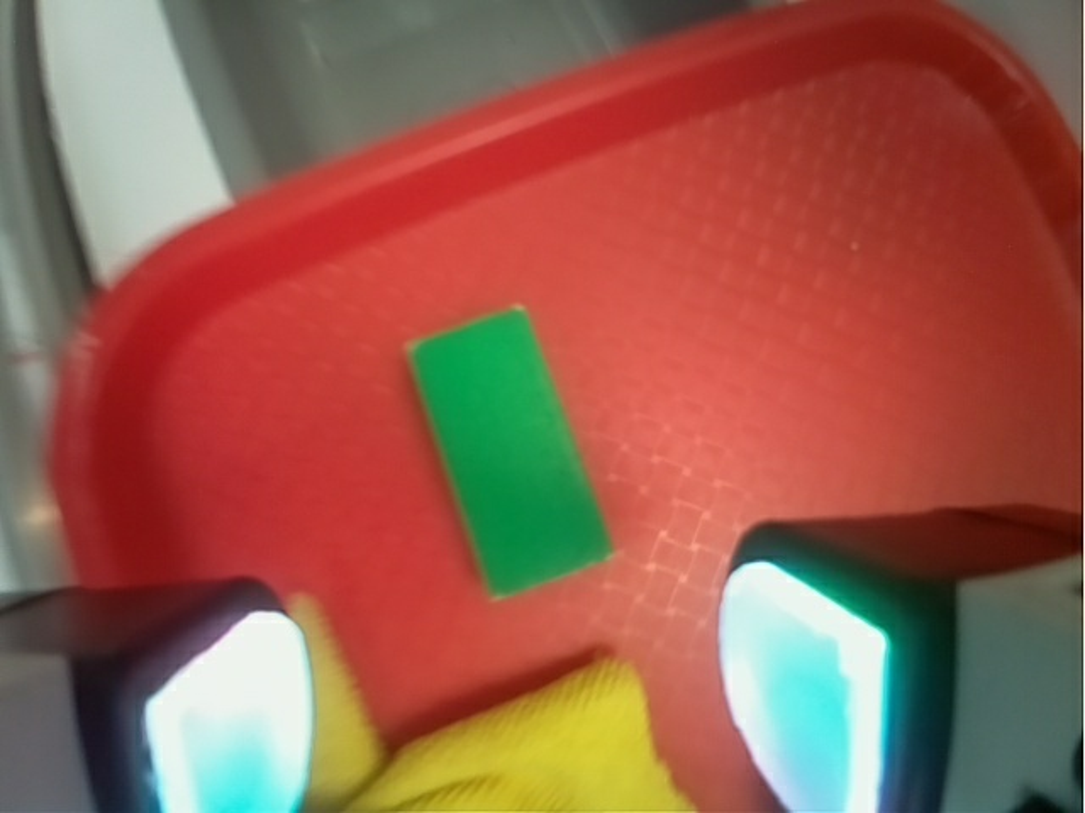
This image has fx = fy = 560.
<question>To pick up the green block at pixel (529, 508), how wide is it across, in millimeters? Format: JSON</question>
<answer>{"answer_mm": 29}</answer>
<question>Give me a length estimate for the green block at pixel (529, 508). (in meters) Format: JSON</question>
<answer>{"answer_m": 0.059}</answer>
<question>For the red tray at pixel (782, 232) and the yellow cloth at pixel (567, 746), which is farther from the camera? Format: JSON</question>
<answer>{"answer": "red tray"}</answer>
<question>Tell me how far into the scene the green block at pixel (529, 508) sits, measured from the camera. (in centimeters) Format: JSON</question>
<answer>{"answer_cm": 12.3}</answer>
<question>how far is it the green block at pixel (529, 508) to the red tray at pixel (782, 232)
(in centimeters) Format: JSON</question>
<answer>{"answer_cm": 10.0}</answer>
